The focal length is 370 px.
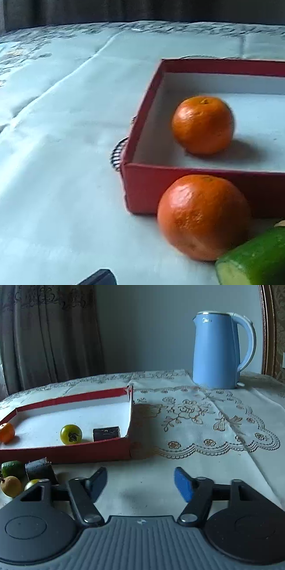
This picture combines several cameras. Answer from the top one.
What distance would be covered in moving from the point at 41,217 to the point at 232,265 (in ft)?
0.41

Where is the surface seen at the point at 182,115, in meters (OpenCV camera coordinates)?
(0.027, -0.018, 0.251)

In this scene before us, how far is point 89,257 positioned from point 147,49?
0.38 metres

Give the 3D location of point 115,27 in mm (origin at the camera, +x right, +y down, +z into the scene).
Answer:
(-55, -209, 659)

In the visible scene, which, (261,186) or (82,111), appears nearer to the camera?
(261,186)

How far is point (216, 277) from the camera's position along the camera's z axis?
0.548 feet

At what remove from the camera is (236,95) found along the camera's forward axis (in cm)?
34.8

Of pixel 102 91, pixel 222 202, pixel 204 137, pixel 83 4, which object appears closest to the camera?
pixel 222 202

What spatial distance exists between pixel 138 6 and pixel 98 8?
14.7cm

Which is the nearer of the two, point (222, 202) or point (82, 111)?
point (222, 202)

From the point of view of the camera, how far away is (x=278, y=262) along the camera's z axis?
5.41 inches

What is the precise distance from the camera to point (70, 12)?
0.86 metres

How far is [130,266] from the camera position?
179mm

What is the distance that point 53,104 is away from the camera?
1.204 ft

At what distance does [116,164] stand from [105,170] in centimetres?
1.0

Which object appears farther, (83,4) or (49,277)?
(83,4)

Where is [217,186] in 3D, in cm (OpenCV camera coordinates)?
(3.4, 2.0, 16.5)

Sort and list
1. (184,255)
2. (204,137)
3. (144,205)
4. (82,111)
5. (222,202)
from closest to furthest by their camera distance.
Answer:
(222,202)
(184,255)
(144,205)
(204,137)
(82,111)

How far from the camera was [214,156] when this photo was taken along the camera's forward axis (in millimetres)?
259

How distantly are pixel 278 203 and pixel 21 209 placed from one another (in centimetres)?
15.6

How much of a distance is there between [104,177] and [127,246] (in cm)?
6.9

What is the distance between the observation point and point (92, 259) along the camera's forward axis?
185mm

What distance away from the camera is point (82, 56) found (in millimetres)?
511
